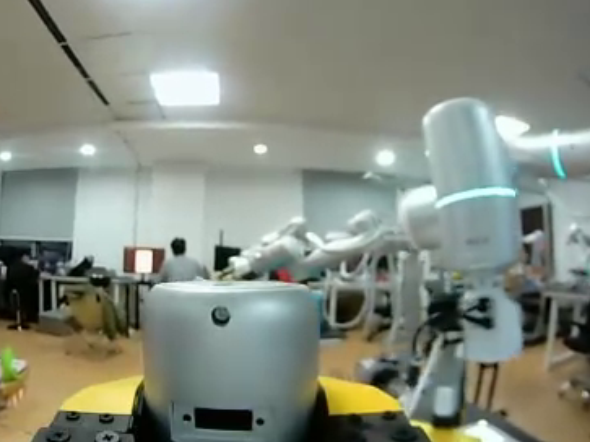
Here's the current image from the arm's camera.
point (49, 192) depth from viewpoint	13.8 ft.
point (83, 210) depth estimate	14.2 ft.
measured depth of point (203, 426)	0.2 ft.
